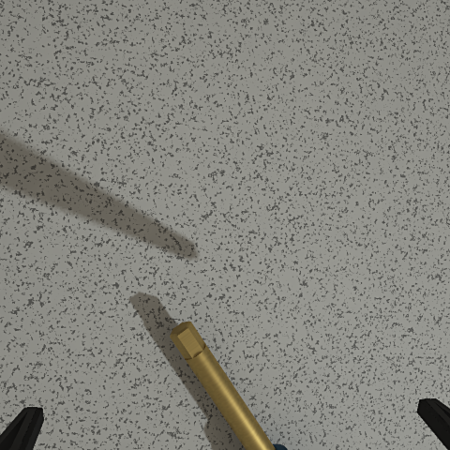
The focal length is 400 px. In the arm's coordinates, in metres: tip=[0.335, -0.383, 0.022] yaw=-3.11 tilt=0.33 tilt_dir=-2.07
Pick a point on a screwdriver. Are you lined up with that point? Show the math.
Screwdriver: pixel (220, 388)
Going straight down, the gripper lands at: (207, 376)
Offset right in the picture ≈ 0.005 m
Offset up in the picture ≈ -0.004 m
Picture right, in the arm's axes = (cos(yaw), sin(yaw)) = (cos(-3.11), sin(-3.11)) = (-1.000, -0.032)
Picture up, in the arm's axes = (-sin(yaw), cos(yaw)) = (0.032, -1.000)
Move = offset right × picture right + offset up × picture up = 0.005 × (-1.000, -0.032) + (-0.004) × (0.032, -1.000) = (-0.005, 0.004) m
Target = tip + move = (0.335, -0.383) + (-0.005, 0.004) = (0.330, -0.379) m
Distance to move = √((-0.005)² + 0.004²) = 0.006 m
Lined up (within 0.02 m)? 0.006 < 0.02, so yes
